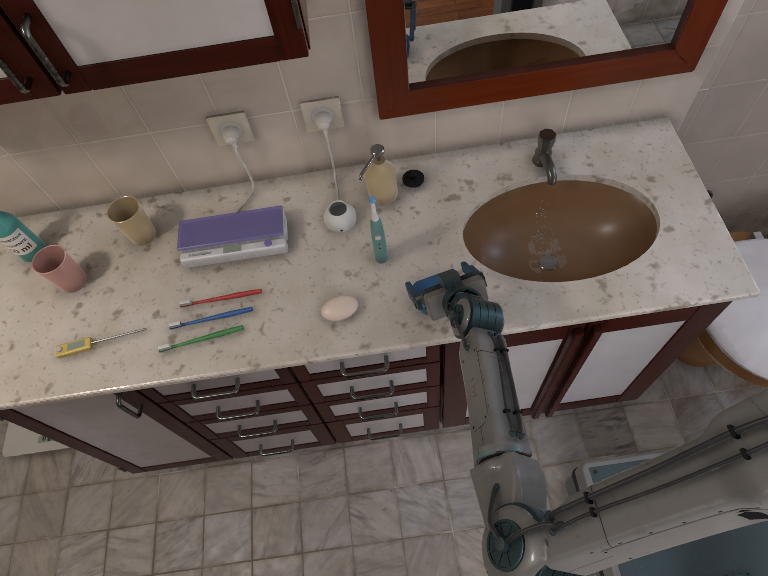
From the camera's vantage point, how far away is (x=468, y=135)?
51.93 inches

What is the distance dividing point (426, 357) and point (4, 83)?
909mm

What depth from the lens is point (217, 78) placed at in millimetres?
1098

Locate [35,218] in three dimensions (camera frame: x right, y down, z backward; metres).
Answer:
(-0.845, -0.169, -1.356)

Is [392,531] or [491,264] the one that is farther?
[392,531]

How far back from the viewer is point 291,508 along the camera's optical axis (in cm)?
174.1

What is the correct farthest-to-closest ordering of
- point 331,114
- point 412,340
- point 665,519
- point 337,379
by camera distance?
point 337,379, point 331,114, point 412,340, point 665,519

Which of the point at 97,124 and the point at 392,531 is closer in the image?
the point at 97,124

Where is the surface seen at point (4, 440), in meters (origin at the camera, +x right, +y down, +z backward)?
(-1.310, 0.526, -1.931)

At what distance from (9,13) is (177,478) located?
1455 millimetres

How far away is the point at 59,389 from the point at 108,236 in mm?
373

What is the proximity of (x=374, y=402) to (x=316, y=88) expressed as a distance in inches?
31.08

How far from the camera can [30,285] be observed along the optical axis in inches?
49.61

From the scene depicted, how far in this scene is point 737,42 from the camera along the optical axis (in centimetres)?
128.1

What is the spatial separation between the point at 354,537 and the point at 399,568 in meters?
0.159

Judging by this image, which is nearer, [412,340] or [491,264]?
[412,340]

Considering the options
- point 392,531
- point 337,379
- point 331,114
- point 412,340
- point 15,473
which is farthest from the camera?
point 15,473

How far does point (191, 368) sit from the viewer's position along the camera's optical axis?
1.126 meters

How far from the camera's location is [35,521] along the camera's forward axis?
178.8 centimetres

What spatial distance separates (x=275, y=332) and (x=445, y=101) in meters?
0.606

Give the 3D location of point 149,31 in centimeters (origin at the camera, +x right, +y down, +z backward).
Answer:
(-34.4, -37.6, -82.0)

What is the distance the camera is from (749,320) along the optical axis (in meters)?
1.469

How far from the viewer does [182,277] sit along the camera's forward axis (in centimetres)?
123.6
